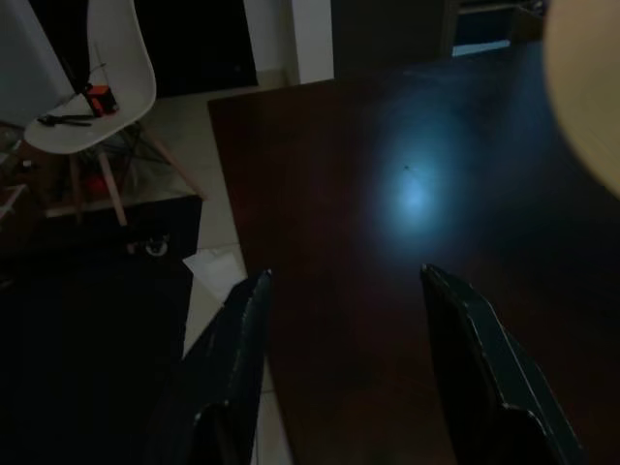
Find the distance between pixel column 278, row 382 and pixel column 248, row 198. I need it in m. 0.201 meters
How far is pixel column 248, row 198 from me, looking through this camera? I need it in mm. 392 millimeters
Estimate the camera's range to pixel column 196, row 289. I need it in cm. 105.7 centimeters
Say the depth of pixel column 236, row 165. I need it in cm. 44.0 centimeters
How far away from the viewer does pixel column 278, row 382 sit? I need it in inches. 9.5 inches
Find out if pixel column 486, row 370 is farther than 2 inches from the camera yep
